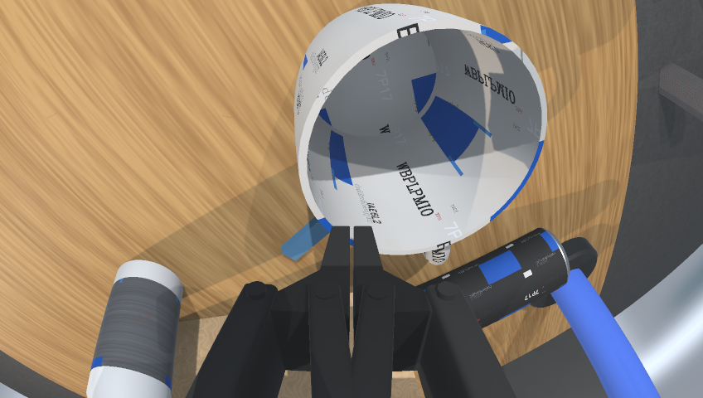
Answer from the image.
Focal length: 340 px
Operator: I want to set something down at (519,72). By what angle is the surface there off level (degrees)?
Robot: Approx. 90°.
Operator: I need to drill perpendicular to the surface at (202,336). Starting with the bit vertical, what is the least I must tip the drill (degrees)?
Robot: Approx. 90°.
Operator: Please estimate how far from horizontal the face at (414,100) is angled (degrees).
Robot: Approx. 0°.
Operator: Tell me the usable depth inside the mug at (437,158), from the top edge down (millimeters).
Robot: Approx. 74 mm.
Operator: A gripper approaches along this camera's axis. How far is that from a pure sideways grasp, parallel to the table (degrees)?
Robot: Approx. 50°.
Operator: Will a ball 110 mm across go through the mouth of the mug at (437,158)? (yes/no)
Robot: No.
